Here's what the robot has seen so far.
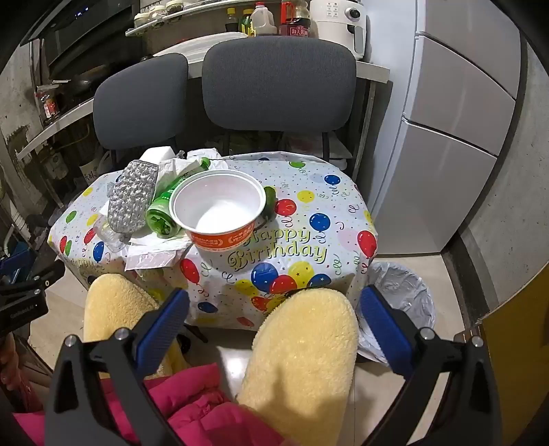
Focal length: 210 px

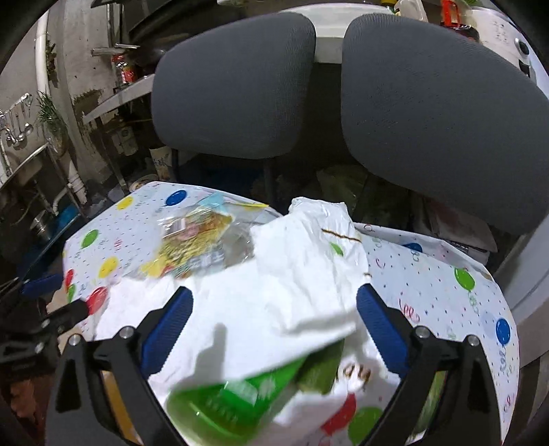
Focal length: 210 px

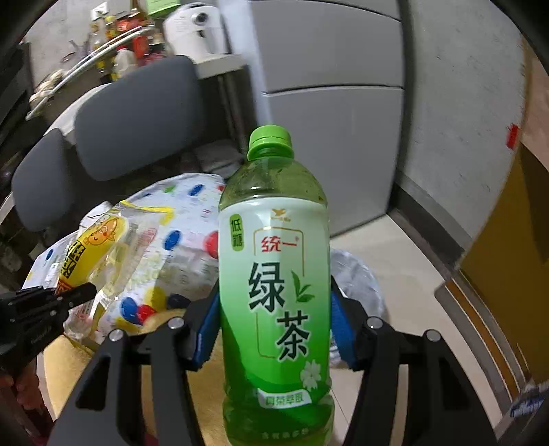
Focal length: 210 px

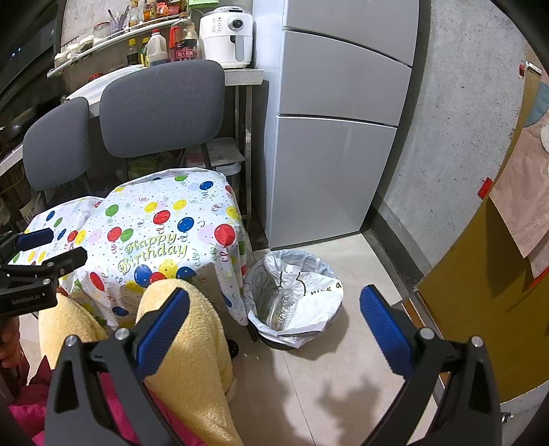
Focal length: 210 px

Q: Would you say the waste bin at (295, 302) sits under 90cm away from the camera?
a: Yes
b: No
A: a
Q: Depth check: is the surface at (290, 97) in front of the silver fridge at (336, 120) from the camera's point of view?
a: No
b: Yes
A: b
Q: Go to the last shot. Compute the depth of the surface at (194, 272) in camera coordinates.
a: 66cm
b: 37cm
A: b
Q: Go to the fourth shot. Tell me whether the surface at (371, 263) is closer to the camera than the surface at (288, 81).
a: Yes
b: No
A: b
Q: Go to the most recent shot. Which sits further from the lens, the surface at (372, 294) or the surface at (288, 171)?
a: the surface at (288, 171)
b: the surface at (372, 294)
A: a
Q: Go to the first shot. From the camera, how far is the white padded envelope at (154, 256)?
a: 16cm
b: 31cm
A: b
